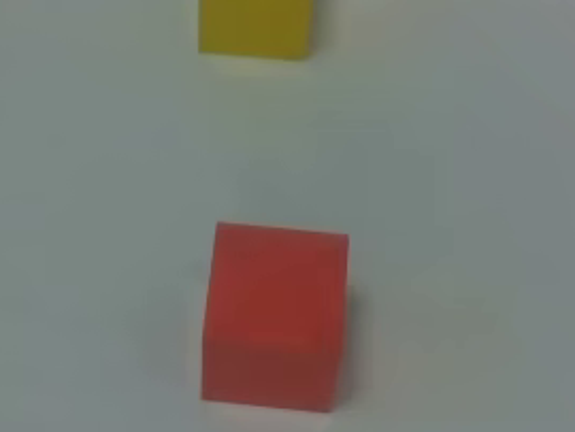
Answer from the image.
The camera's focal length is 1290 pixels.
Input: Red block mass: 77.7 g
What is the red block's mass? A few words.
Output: 77.7 g
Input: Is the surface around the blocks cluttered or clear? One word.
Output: Clear
Input: Estimate the real-world distance between point (x=571, y=207) and the red cube seen at (x=273, y=316). Answer in cm. Answer in a sentence.
Output: In the real scene, point (x=571, y=207) and the red cube seen at (x=273, y=316) are separated by 13 cm, point to point.
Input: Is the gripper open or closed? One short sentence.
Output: The gripper isn't visible in this photo, so I can't tell.
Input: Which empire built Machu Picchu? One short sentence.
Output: Machu Picchu was built by the Inca Empire.
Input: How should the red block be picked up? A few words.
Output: Grip it by two opposite sides.
